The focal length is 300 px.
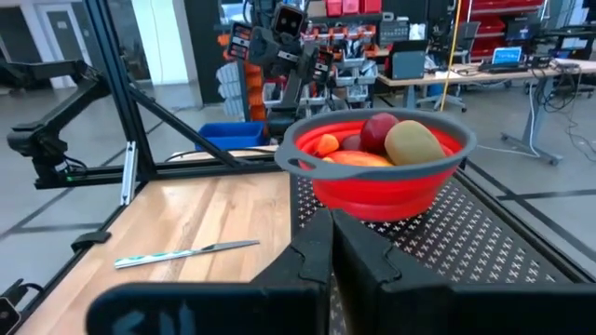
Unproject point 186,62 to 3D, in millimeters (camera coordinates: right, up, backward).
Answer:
(-1815, 1717, -4828)

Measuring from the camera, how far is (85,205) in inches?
93.64

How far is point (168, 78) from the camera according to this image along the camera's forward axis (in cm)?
501.6

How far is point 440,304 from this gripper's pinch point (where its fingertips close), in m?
0.072

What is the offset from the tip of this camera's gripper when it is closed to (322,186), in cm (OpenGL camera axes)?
(1.4, 0.0, -20.4)

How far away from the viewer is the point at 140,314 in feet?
0.116

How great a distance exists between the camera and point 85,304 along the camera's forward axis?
41.4cm

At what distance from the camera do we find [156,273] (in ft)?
1.509

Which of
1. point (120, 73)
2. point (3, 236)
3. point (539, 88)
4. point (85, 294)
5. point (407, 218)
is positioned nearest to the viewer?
point (407, 218)

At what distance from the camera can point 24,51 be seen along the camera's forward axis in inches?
181.40

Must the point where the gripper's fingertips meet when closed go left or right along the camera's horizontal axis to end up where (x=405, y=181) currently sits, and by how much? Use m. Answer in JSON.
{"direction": "right", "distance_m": 0.081}

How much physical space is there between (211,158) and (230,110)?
7.042 feet

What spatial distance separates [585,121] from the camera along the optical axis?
3329 millimetres

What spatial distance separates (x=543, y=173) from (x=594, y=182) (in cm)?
29.7

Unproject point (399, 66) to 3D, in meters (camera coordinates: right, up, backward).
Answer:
(0.727, 0.746, -2.176)

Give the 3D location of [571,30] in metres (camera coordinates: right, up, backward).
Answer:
(3.391, 1.730, -3.711)

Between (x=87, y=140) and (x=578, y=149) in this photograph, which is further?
(x=87, y=140)

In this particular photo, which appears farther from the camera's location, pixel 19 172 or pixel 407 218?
pixel 19 172

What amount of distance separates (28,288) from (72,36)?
5773 millimetres

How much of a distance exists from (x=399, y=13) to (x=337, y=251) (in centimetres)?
499.7

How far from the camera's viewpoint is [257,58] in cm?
49.2

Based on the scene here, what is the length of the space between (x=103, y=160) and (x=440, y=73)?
315.7 centimetres

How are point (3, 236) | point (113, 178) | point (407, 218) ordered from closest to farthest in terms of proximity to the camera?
point (407, 218), point (113, 178), point (3, 236)

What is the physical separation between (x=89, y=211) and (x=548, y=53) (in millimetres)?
3895

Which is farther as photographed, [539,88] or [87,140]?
[87,140]

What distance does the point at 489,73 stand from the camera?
2.205 metres

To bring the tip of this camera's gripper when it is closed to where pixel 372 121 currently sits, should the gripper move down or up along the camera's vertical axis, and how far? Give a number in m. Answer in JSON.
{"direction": "up", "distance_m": 0.074}
